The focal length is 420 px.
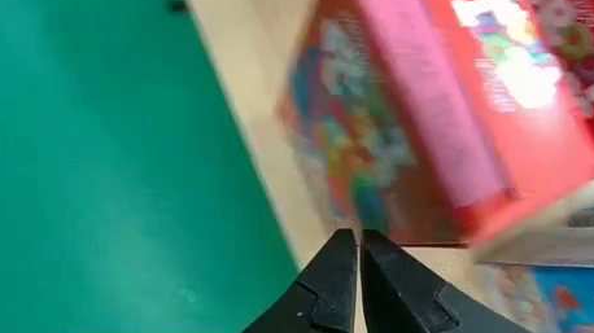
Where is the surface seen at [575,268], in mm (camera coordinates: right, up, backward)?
(103, -38, -147)

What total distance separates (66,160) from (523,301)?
0.32 m

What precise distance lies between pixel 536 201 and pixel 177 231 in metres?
0.29

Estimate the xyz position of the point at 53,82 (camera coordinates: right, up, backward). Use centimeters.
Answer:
(-18.8, 6.5, -34.2)

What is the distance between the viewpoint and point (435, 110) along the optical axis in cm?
8.9

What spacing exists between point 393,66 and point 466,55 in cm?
1.7

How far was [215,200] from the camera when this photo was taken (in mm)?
341

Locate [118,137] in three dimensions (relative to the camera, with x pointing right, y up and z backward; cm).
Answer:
(-13.8, 2.2, -34.0)

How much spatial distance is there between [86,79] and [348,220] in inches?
11.16

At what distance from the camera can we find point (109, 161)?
336 mm

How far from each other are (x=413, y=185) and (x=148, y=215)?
0.27 m

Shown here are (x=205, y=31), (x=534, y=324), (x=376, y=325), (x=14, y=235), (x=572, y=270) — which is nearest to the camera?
(x=376, y=325)

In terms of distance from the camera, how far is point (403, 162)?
3.93 inches

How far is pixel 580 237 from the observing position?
170 millimetres

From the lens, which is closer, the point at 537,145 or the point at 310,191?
the point at 537,145

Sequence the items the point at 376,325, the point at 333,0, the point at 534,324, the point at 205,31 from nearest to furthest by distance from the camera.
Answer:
the point at 376,325
the point at 333,0
the point at 534,324
the point at 205,31

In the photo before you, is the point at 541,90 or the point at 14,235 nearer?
the point at 541,90

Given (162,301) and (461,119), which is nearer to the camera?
(461,119)

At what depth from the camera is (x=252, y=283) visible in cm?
33.2

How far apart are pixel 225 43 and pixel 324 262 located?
159 mm

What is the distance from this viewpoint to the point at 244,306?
0.33 meters

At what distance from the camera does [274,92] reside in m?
0.21

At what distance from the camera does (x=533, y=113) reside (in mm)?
90
